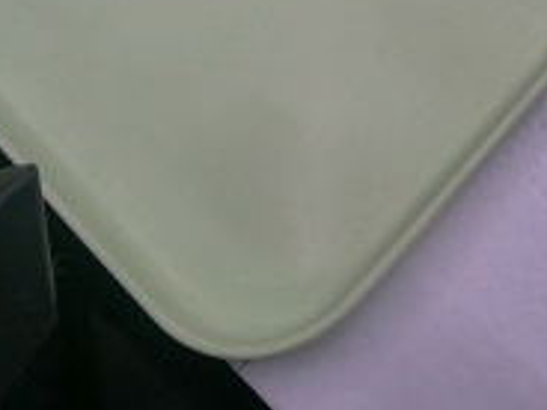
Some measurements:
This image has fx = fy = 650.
[request] When you look at this picture and think about how far things are from the camera, which would you say is nearer, the surface at (429,268) or the surface at (4,325)?
[reply] surface at (4,325)
[request] distance from camera to the surface at (432,155) in millimeters? Digits only.
[reply] 178
[request] What's the as-the-crow-flies distance from the surface at (230,31) to the tray at (274,90) in millimeters? Digits only.
[reply] 29
[request] Tell me the distance from the viewpoint to the tray at (274,90). Report lengths in millimeters. Digits only.
[reply] 197
